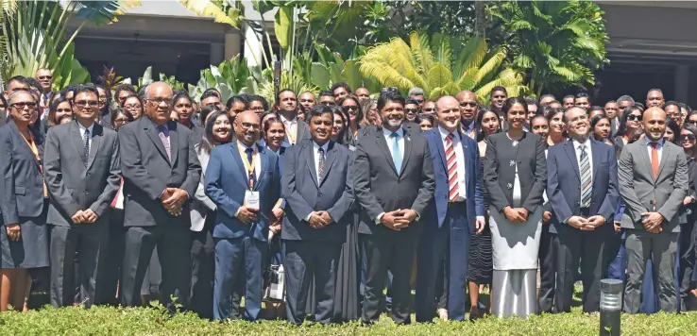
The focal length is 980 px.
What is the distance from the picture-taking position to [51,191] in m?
8.97

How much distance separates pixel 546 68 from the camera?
65.2ft

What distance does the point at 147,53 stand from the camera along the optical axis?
34031 mm

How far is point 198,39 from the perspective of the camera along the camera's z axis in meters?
30.4

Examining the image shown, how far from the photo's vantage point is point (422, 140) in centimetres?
946

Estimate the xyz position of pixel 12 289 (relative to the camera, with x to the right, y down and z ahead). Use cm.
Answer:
(-321, 116, 938)

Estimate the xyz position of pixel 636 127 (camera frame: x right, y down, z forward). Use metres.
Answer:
(3.31, -0.46, 11.29)

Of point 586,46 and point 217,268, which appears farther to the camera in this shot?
point 586,46

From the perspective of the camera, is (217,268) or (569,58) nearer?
(217,268)

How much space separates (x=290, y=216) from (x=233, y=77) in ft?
35.9

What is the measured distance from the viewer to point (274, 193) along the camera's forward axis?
31.5 feet

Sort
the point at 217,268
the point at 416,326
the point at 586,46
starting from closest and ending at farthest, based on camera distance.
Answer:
the point at 416,326
the point at 217,268
the point at 586,46

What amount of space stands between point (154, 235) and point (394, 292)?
2329 mm

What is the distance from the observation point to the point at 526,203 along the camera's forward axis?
9703 millimetres

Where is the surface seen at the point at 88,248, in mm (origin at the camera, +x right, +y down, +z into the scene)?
(-2431, 755, 9172)

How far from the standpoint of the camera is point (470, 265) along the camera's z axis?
1038 cm

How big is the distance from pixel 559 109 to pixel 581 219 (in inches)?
67.9

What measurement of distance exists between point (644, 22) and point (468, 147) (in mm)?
18974

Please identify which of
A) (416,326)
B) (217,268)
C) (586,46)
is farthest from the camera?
(586,46)

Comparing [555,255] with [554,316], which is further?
[555,255]

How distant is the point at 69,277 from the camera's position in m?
9.19

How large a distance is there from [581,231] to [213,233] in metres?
3.71

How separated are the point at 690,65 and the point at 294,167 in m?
28.1
